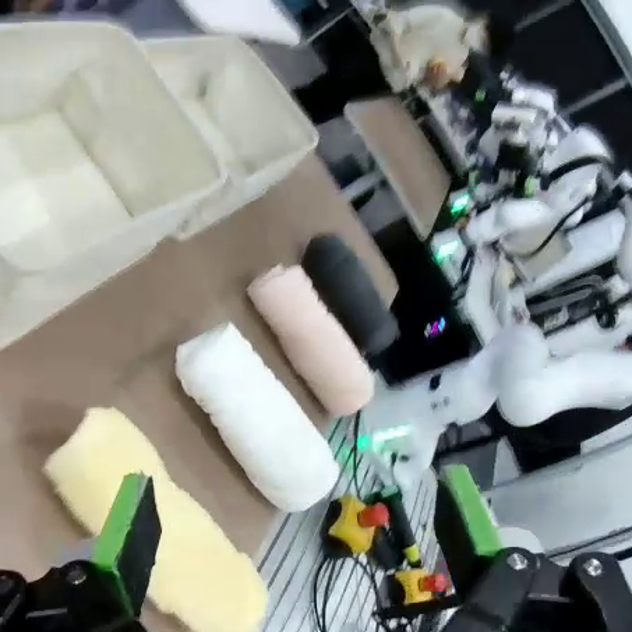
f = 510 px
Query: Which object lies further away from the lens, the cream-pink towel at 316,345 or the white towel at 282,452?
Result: The cream-pink towel
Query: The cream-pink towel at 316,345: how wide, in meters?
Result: Roughly 0.081 m
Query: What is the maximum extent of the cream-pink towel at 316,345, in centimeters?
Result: Roughly 21.4 cm
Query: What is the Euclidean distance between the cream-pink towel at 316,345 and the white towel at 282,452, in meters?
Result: Roughly 0.183 m
